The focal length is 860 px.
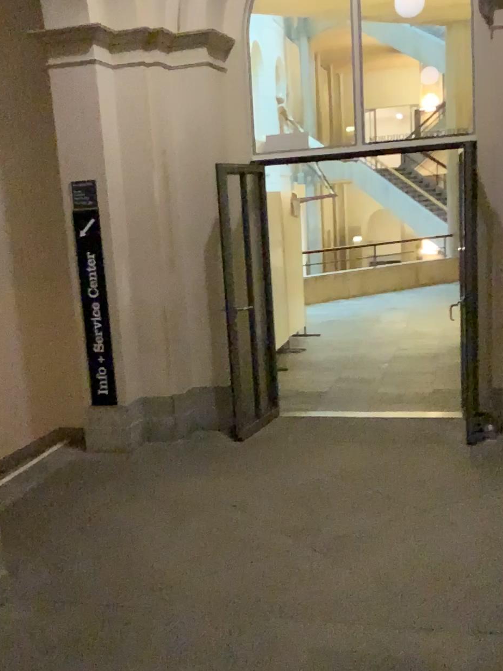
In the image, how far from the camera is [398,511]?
495 centimetres

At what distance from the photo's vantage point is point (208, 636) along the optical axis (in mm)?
3658

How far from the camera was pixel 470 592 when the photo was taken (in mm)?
3931

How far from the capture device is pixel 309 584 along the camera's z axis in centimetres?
412

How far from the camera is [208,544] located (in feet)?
15.2

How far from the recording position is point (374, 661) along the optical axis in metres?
3.39

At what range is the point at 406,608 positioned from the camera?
381cm
